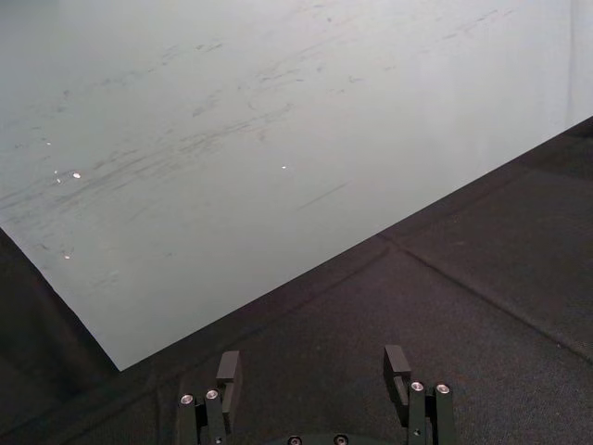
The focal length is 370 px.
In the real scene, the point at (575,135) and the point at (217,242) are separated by 0.664 m, point to point.
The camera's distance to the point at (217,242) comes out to 0.682 m.
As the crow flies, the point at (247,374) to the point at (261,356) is 0.028 m.
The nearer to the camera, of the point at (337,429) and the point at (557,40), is the point at (337,429).
